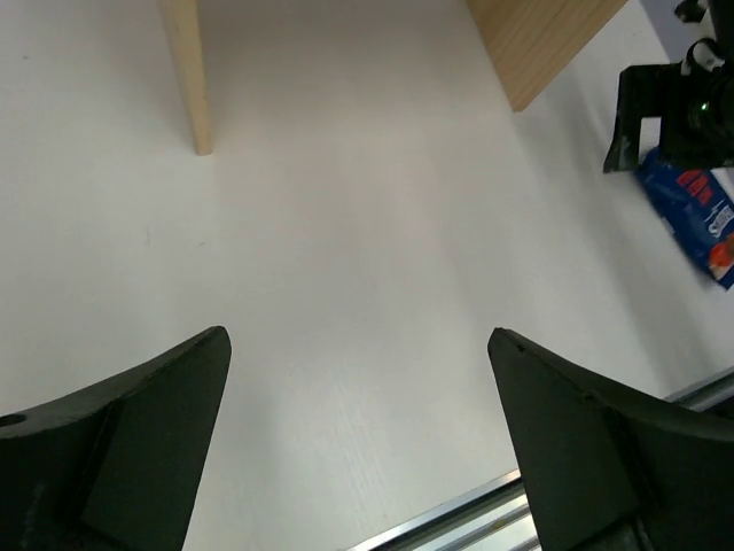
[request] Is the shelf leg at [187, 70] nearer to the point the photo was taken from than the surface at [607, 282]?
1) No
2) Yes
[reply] 2)
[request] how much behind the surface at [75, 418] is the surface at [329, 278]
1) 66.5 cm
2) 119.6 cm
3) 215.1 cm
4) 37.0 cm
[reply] 4)
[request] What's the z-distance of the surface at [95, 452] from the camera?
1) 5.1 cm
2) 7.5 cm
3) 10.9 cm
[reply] 2)
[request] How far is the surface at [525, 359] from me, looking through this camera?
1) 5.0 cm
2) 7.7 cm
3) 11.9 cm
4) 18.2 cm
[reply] 3)
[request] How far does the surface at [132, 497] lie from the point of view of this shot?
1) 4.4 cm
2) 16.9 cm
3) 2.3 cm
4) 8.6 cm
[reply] 4)
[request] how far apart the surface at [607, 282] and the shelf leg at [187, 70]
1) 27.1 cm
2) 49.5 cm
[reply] 2)
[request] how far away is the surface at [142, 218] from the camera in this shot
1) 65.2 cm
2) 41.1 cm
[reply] 2)
